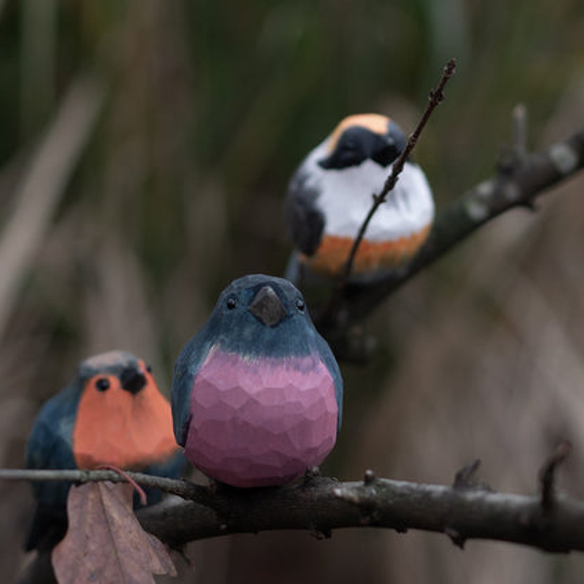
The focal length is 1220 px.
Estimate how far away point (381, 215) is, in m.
0.403
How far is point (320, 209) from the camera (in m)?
0.409
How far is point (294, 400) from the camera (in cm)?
31.1
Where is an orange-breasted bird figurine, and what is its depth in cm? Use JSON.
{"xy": [98, 435], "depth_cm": 35.1}
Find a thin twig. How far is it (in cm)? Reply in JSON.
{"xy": [399, 163], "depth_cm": 32.0}
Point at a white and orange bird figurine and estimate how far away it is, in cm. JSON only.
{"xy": [350, 199], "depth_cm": 40.7}
